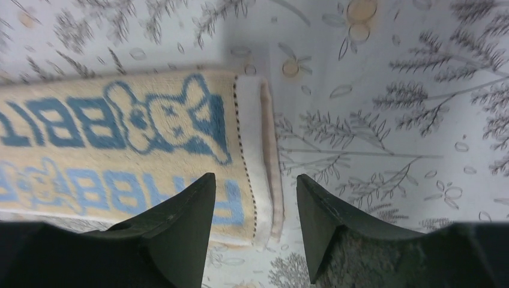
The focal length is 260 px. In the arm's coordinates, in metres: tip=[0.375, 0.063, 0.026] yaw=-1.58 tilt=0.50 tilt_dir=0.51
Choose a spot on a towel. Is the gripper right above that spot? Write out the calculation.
Towel: pixel (111, 140)
Going straight down, the gripper lands at: (264, 159)
Offset right in the image ≈ -0.115 m
Offset up in the image ≈ 0.002 m
Image right, in the arm's axes = (cos(yaw), sin(yaw)) = (cos(-1.58), sin(-1.58)) = (-0.009, -1.000)
Image up, in the arm's axes = (-sin(yaw), cos(yaw)) = (1.000, -0.009)
Move = offset right × image right + offset up × image up = -0.115 × (-0.009, -1.000) + 0.002 × (1.000, -0.009) = (0.003, 0.115) m
Target = tip + move = (0.375, 0.063) + (0.003, 0.115) = (0.378, 0.178) m
Length of the move = √(0.003² + 0.115²) = 0.115 m
Lined up (within 0.02 m)? 0.115 ≥ 0.02, so no
